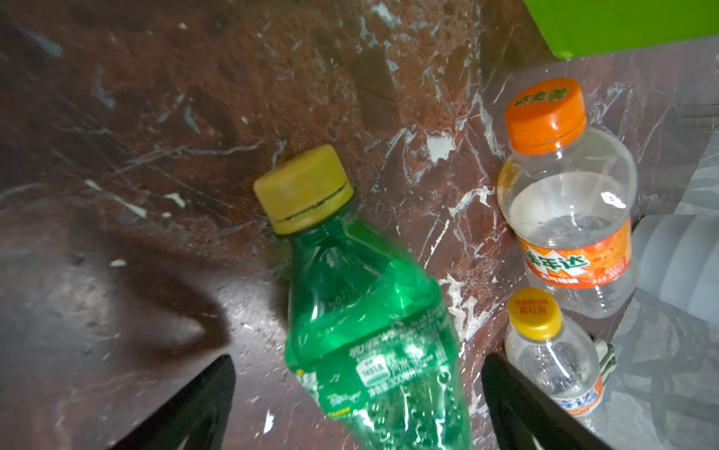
Which side of the photo is the bin seen at (x=622, y=23) not on, right or left?
Left
Camera's-eye view: which sideways move, left or right, would carry the gripper clear of the orange-capped bottle seen at (x=567, y=218)?
Left
